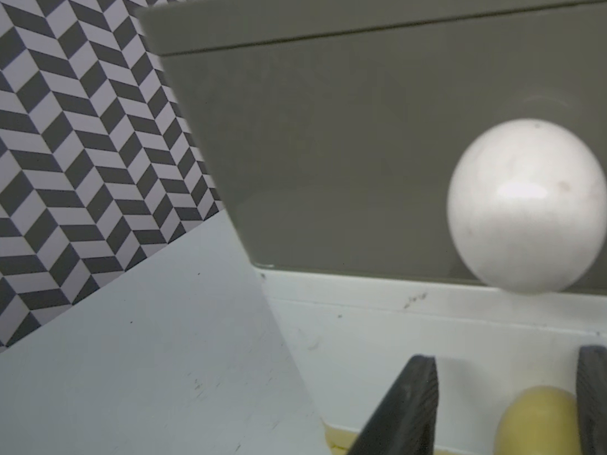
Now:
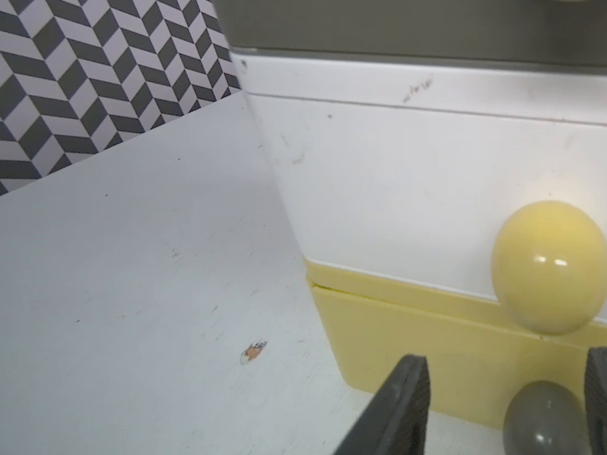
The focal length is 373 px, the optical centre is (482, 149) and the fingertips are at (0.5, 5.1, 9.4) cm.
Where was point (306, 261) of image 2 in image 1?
[324, 424]
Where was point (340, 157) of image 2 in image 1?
[352, 344]
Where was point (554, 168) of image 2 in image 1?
[544, 361]
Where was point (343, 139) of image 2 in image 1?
[353, 333]
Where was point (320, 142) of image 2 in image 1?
[332, 334]
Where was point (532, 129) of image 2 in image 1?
[520, 331]
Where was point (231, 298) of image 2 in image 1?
[253, 432]
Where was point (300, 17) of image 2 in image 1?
[311, 240]
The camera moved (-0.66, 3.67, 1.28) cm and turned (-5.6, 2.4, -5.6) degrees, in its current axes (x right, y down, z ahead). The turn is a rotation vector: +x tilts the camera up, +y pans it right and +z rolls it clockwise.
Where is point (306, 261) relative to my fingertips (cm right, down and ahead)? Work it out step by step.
Same point in image 1: (324, 424)
Lens distortion: small, but non-square pixels can throw off triangulation
Estimated depth ~ 13.5 cm
Right of the camera ~ -6.4 cm
Down from the camera ~ 3.8 cm
Offset = (right, down, depth) - fingertips = (-6.4, 3.8, 13.5) - (0.5, 5.1, 9.4) = (-6.9, -1.3, 4.1) cm
Between the fingers? no
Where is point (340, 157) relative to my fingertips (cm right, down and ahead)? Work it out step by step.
Same point in image 1: (352, 344)
Lens distortion: small, but non-square pixels can throw off triangulation
Estimated depth ~ 11.0 cm
Right of the camera = (x - centre x) * depth / focal length = (340 - 482) * 11.0 / 373 = -4.2 cm
Down from the camera = (y - centre y) * depth / focal length = (157 - 149) * 11.0 / 373 = 0.2 cm
Offset = (right, down, depth) - fingertips = (-4.2, 0.2, 11.0) - (0.5, 5.1, 9.4) = (-4.7, -4.9, 1.6) cm
Between the fingers? no
